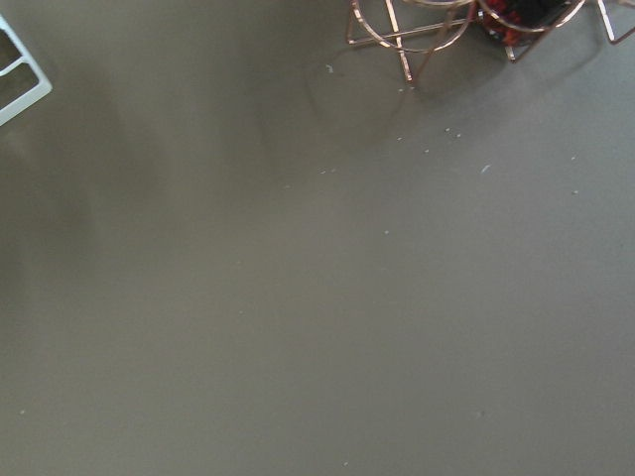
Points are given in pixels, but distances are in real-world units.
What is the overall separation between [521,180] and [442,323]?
0.133m

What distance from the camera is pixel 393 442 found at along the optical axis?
1.174 ft

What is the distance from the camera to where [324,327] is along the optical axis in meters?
0.362

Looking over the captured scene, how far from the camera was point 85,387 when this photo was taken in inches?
13.77

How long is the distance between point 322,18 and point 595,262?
0.981 feet

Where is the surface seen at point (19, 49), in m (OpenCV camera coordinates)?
(-0.236, -0.151, 0.362)

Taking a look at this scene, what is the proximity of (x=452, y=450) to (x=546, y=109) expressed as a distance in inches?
11.25

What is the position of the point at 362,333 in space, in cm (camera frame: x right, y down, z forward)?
(3.5, 7.3, 36.3)

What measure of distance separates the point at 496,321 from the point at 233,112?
0.882 ft

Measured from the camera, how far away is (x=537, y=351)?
36.7 centimetres

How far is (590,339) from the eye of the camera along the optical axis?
37.0 cm

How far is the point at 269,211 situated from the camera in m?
0.367

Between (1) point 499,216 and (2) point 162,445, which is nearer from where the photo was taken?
(2) point 162,445

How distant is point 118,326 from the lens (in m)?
0.355

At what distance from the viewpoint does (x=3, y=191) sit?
0.360 metres

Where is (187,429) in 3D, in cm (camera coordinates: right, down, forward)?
(-9.9, 14.4, 35.0)

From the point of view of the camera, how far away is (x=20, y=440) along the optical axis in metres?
0.345

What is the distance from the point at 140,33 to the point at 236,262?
0.202 metres

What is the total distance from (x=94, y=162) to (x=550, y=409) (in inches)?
16.14
